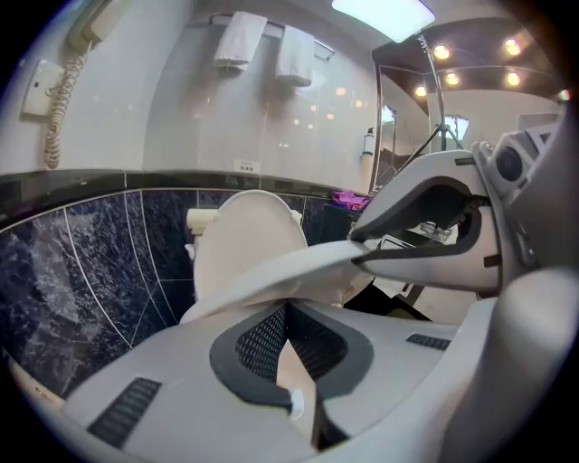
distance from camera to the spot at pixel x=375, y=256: 0.084 metres.
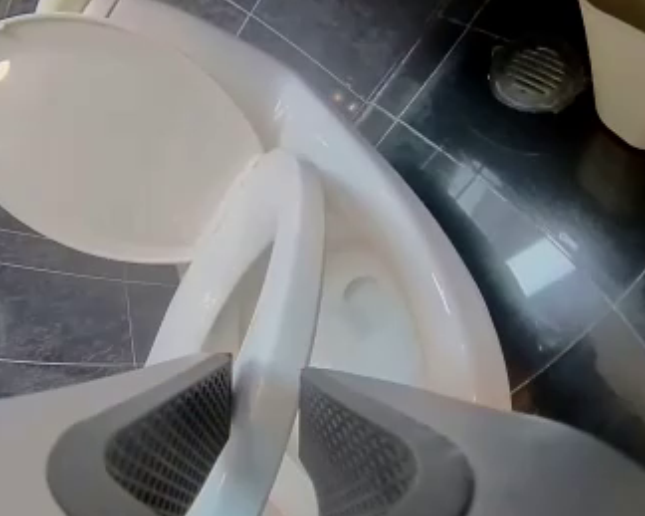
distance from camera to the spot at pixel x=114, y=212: 0.377 metres.
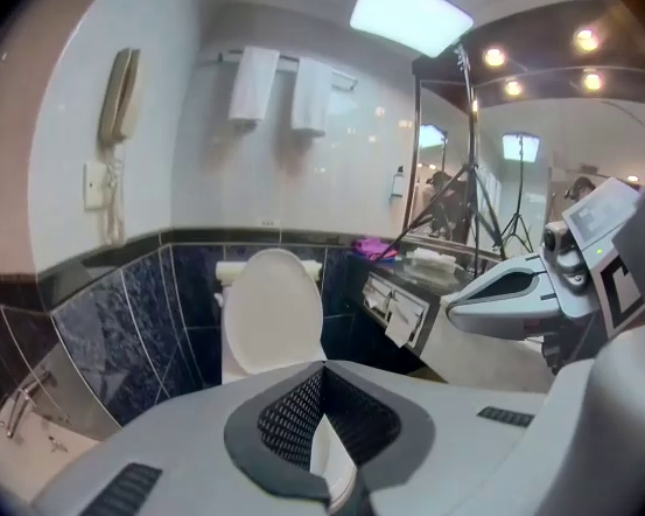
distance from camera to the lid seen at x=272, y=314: 0.592 metres.
